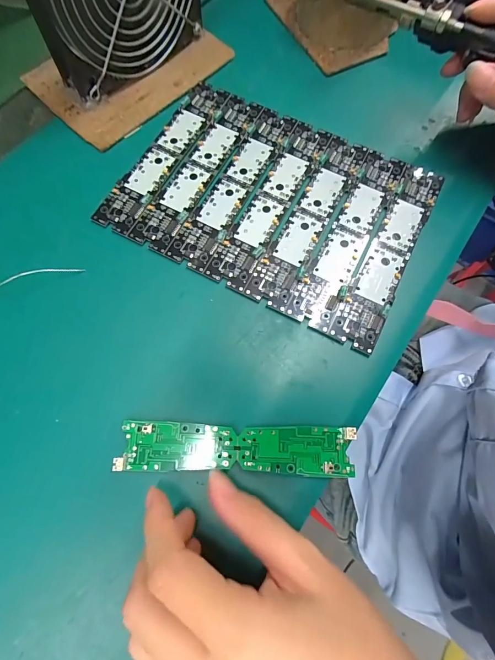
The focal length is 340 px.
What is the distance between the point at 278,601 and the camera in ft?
0.428

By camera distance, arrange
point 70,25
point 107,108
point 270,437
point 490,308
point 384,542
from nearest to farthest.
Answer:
point 270,437, point 70,25, point 107,108, point 384,542, point 490,308

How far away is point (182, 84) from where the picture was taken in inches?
10.68

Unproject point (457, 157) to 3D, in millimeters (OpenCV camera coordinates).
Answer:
(156, -129, 255)

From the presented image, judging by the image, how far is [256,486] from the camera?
184 mm

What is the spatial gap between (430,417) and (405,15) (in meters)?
0.291

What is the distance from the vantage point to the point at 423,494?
0.282 metres

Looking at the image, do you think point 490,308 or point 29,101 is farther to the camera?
point 490,308

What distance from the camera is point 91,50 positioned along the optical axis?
0.231 metres

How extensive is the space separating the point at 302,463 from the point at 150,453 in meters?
0.082

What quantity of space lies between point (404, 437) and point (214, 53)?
0.375 meters

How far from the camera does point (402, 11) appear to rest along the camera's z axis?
0.206 meters

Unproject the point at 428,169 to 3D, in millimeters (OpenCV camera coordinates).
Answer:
(132, -117, 249)

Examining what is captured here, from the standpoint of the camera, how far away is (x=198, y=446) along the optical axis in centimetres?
18.7

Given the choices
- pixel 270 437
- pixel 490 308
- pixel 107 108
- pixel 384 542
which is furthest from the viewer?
pixel 490 308

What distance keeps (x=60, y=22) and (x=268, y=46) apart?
6.60 inches

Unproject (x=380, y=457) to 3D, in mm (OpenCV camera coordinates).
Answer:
(130, 125, 336)

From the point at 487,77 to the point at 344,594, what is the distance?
28.1 cm

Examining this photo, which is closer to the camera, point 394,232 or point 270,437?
point 270,437

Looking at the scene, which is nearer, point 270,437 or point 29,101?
point 270,437

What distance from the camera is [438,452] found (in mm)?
286

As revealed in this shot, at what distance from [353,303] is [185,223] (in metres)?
0.122

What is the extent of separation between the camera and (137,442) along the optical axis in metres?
0.186
